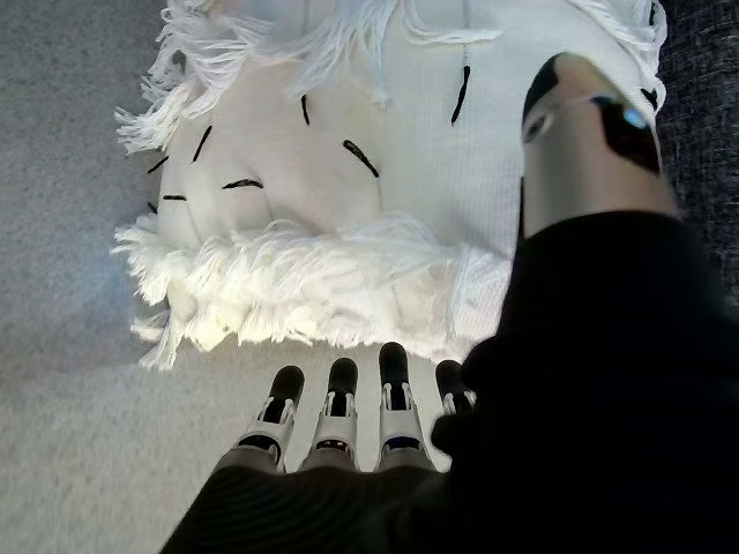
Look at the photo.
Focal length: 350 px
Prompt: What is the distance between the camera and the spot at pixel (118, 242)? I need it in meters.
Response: 0.330 meters.

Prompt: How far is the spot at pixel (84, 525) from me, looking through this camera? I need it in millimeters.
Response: Its depth is about 298 millimeters.

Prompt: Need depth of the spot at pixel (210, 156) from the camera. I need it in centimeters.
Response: 23.3 centimeters from the camera.

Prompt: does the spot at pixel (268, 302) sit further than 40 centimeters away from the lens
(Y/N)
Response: N

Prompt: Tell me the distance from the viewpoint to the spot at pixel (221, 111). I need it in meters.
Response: About 0.222 meters.

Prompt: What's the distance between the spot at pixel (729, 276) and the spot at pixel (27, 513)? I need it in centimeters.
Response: They're about 49.9 centimeters apart.

